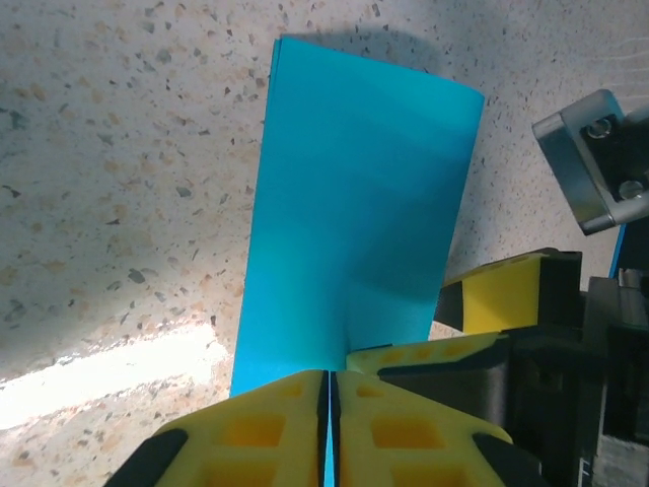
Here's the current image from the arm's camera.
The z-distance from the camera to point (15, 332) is 9cm.
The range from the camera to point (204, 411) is 7cm.
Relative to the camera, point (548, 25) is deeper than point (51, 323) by 15cm.
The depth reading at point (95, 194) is 10cm.
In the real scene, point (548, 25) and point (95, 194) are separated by 27cm, point to point.
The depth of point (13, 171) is 8cm.
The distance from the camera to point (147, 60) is 10cm.
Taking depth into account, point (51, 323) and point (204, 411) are 5cm apart.
